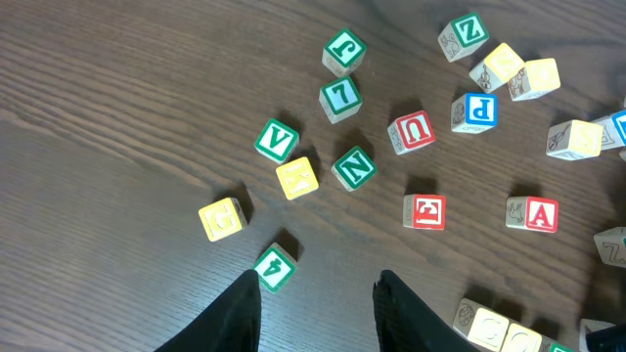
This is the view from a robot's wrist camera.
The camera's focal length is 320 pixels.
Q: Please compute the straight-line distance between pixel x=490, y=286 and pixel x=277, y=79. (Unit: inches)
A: 11.5in.
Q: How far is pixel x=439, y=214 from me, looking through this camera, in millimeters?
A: 282mm.
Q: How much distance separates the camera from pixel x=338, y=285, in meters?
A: 0.302m.
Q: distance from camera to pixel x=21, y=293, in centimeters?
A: 29.2cm.
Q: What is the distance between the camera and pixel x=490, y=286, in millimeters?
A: 306mm.
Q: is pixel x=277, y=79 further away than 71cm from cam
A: No.
